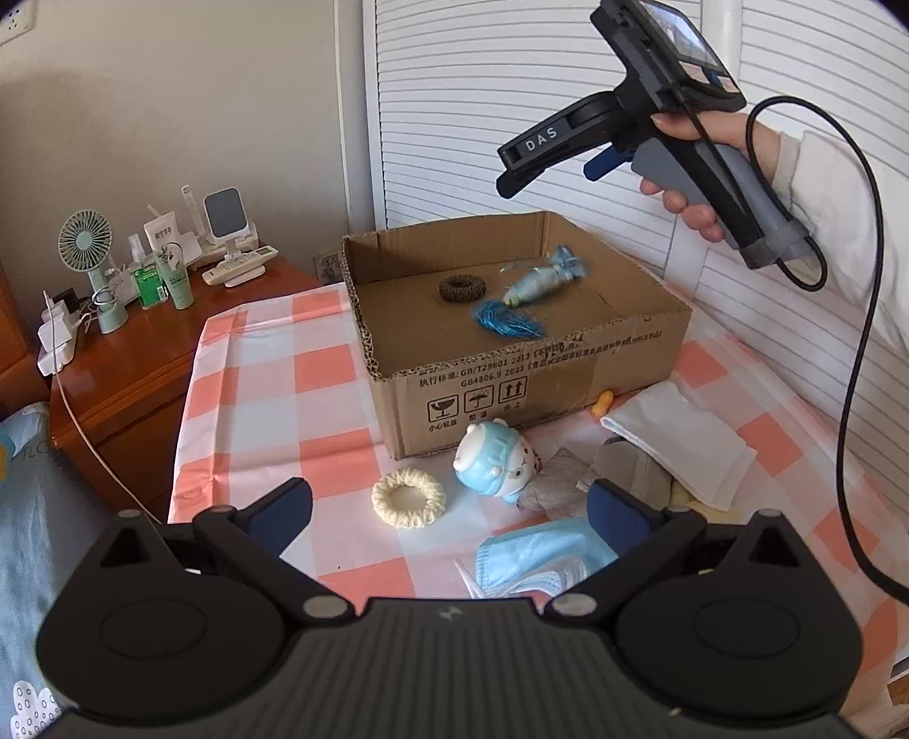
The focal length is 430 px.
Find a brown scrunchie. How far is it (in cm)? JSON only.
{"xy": [459, 288], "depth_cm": 41.8}
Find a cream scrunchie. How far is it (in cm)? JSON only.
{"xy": [402, 478], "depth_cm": 26.6}
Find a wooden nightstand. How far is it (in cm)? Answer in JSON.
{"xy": [128, 378], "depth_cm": 44.7}
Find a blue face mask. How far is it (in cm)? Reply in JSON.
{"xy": [550, 557], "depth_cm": 17.1}
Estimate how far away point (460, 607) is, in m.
0.058
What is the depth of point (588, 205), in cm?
58.8
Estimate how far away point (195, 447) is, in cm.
29.4
